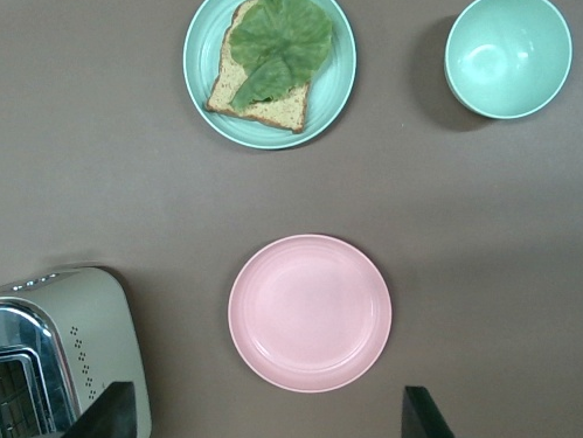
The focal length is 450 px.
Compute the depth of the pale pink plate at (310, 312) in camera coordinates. Estimated at 56.3 centimeters.
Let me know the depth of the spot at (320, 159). 55.3 centimeters or so.
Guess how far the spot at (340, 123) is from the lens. It's roughly 54.9 centimeters from the lens.
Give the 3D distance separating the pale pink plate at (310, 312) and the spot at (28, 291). About 30.9 centimeters, straight-line.
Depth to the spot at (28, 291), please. Its depth is about 43.3 centimeters.
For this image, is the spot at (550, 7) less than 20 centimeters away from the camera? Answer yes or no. no
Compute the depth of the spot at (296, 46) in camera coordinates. Maybe 51.9 centimeters.
